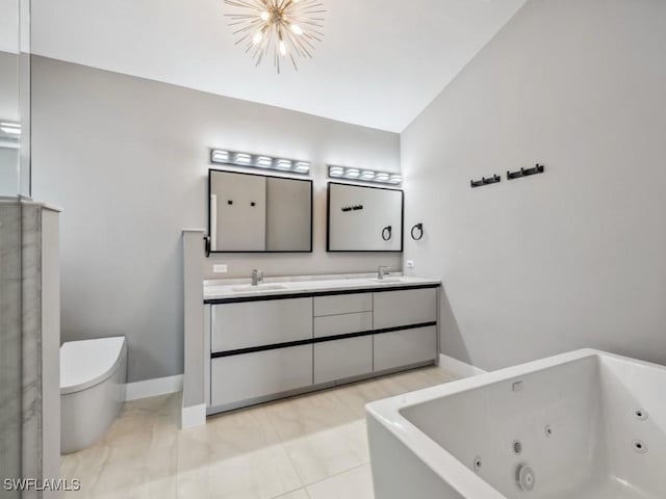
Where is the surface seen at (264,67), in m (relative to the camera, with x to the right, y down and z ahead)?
(-0.57, -1.52, 2.48)

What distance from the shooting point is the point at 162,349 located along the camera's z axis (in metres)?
2.50

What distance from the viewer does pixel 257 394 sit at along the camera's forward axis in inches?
87.0

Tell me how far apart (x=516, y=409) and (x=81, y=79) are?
355 centimetres

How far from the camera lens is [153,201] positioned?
2.45m

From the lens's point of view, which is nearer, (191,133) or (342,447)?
(342,447)

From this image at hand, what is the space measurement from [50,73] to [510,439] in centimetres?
370

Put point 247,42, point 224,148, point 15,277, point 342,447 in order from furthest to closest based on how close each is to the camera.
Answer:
1. point 224,148
2. point 247,42
3. point 342,447
4. point 15,277

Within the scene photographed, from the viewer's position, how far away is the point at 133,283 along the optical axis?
94.2 inches

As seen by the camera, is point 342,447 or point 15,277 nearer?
point 15,277

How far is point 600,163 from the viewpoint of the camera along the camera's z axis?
1841 millimetres

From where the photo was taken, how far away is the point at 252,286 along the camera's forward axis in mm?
2652

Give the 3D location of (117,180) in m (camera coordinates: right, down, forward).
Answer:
(-1.70, -0.55, 2.34)

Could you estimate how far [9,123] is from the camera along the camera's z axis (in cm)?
98

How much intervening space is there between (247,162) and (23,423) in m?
2.23

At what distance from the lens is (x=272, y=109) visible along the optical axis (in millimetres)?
2896

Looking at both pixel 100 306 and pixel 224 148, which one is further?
pixel 224 148

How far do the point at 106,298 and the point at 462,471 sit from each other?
2.61 meters

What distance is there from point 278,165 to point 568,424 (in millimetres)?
2785

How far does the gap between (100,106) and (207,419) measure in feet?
8.18

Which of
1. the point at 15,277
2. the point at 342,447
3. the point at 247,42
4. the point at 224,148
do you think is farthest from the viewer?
the point at 224,148

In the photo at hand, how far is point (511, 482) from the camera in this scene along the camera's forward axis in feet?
4.30

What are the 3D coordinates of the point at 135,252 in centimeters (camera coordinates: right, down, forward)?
(-159, 2, 239)
